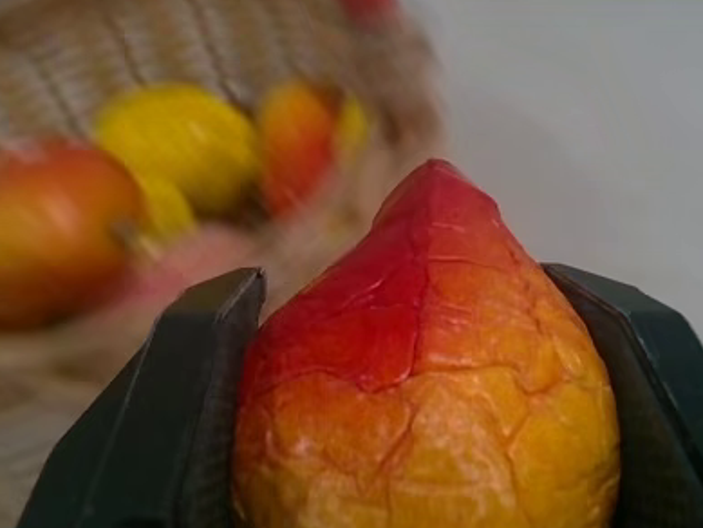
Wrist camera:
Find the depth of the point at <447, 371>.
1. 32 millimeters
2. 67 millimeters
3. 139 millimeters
2
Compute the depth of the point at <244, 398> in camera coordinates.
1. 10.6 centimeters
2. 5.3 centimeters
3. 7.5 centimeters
3
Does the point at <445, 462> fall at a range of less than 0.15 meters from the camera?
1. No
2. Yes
2
